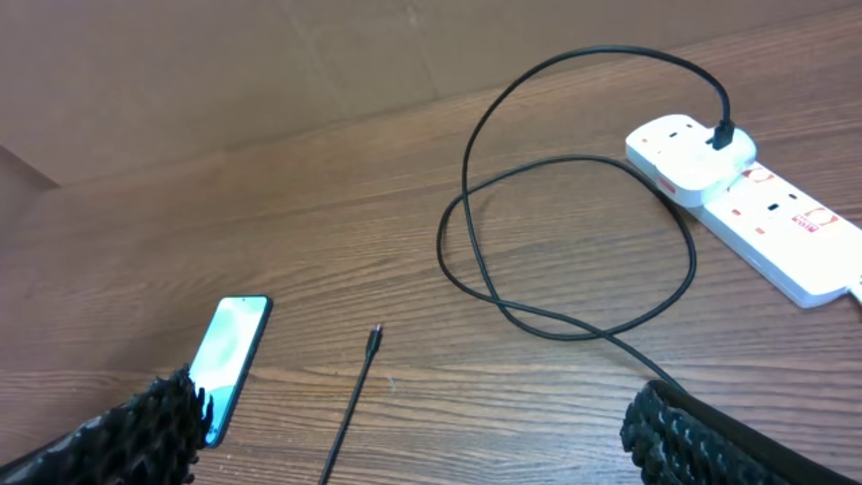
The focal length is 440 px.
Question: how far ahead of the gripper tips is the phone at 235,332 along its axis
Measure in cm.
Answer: 32.1 cm

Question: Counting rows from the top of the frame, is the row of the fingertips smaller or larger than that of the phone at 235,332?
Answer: larger

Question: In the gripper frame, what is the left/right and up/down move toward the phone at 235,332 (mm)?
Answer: 213 mm left; 220 mm down

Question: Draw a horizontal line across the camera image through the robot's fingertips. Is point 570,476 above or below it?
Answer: below

